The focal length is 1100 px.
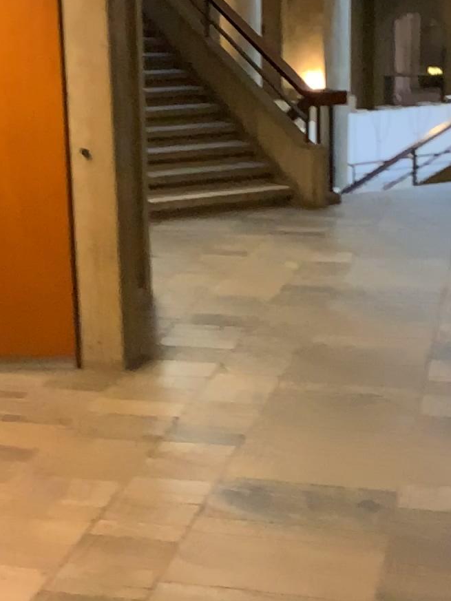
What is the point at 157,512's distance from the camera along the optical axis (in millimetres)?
3482

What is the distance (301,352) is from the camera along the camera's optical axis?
16.2ft

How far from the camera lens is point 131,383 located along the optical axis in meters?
4.65

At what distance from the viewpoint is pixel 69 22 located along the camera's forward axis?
14.8ft

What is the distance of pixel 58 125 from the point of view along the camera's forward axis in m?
4.66

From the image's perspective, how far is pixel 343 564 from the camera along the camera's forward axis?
3.14m

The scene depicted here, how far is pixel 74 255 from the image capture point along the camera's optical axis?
15.7ft

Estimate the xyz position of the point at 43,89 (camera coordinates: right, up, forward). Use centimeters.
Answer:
(-78, 90, 464)

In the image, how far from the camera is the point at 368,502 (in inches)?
139

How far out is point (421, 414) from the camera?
13.9 feet
